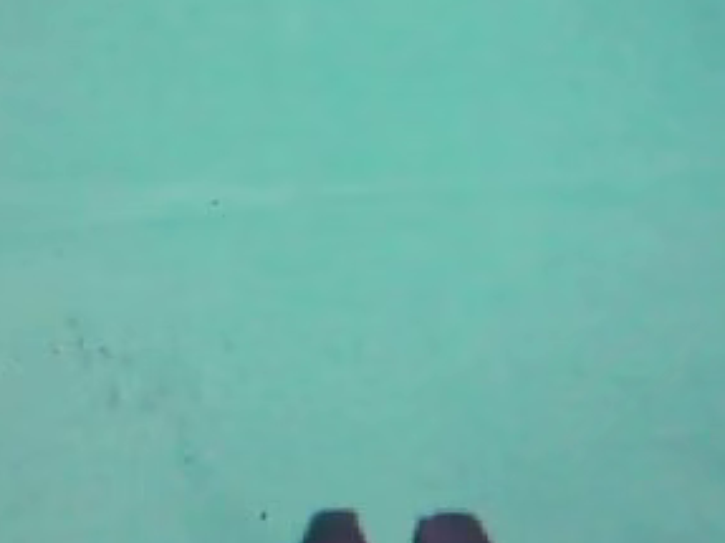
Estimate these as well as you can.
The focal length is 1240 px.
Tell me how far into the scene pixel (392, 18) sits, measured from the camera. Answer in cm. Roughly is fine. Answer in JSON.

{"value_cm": 46}

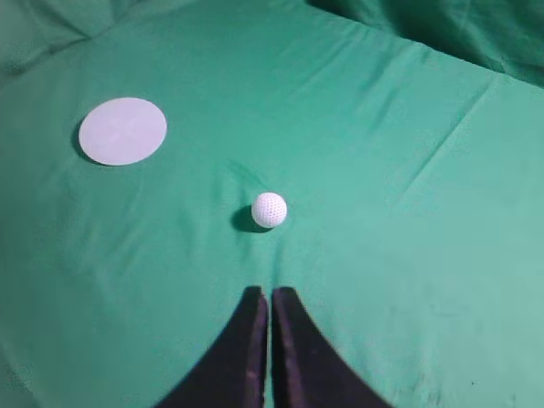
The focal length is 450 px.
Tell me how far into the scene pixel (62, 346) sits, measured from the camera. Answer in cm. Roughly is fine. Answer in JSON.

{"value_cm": 46}

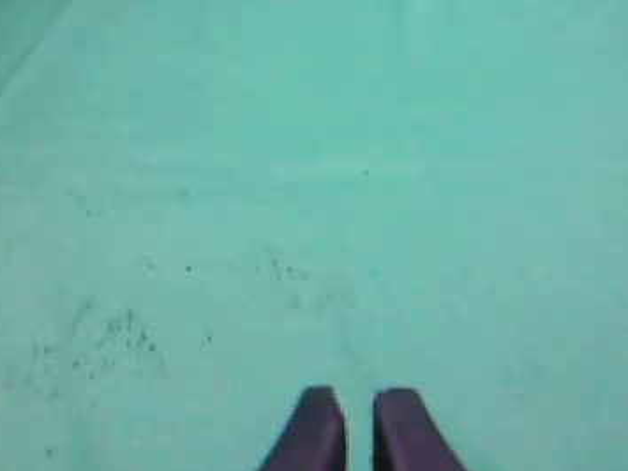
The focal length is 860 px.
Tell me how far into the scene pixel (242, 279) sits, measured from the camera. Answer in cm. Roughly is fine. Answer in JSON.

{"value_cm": 35}

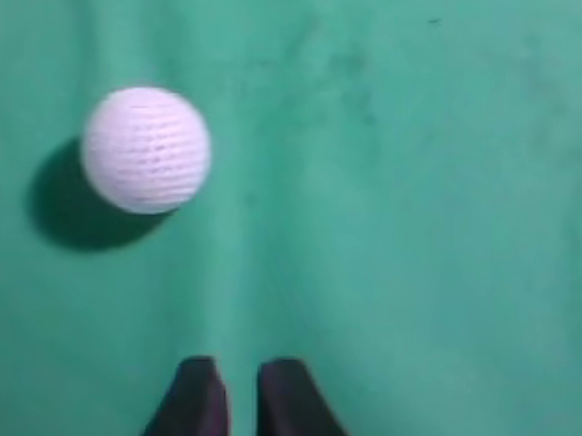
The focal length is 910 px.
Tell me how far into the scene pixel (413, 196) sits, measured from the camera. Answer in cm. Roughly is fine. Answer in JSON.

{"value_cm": 31}

